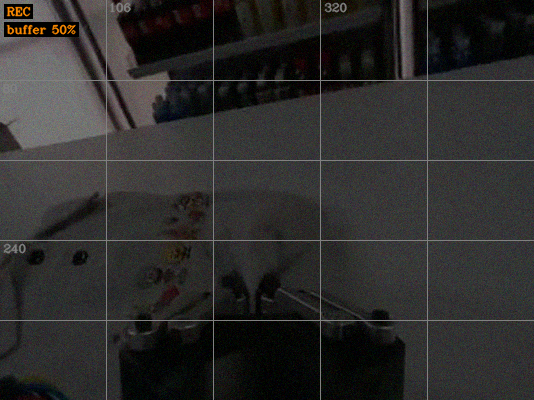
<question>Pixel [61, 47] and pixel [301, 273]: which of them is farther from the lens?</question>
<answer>pixel [61, 47]</answer>
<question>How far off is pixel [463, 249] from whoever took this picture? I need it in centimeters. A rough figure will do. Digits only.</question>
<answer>24</answer>
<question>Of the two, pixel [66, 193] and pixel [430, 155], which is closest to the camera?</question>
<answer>pixel [430, 155]</answer>
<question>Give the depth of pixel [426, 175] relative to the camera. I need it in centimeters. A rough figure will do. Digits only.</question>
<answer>30</answer>
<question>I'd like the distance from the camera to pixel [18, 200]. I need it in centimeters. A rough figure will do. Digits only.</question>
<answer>47</answer>
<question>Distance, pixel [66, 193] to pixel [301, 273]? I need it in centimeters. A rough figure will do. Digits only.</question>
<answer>35</answer>
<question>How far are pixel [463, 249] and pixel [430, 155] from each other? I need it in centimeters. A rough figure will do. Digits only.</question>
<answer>11</answer>
